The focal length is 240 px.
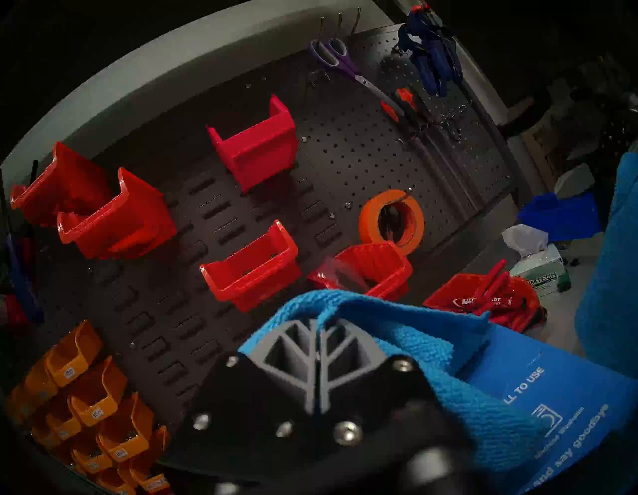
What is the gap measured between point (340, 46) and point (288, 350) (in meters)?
0.507

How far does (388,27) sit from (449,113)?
277mm

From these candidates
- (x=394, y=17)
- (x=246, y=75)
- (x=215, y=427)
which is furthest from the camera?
(x=394, y=17)

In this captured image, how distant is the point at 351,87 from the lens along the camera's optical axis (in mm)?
482

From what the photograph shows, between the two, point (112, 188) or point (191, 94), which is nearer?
point (112, 188)

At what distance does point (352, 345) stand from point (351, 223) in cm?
38.5

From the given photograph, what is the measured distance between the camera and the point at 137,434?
12.72 inches

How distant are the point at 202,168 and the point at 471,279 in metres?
0.528

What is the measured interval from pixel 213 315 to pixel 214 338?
0.040 metres

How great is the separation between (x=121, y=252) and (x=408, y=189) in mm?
510

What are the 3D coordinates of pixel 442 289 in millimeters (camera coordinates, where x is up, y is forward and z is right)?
(-79, 449, 239)

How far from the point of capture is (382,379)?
0.229 ft

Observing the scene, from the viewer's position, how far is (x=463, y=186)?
488 millimetres

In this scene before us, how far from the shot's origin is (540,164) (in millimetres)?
717

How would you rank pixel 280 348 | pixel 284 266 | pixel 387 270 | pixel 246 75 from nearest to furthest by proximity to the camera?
pixel 280 348 → pixel 284 266 → pixel 387 270 → pixel 246 75

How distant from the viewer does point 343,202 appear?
1.508 feet

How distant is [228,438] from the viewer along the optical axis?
0.171 feet

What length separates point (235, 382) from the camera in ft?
0.235

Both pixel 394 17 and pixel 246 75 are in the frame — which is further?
pixel 394 17

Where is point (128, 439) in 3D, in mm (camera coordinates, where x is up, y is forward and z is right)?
(-302, 291, -299)

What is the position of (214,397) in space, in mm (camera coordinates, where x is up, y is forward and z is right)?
(-43, 65, -30)

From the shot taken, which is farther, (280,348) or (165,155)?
(165,155)

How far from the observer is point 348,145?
471 millimetres
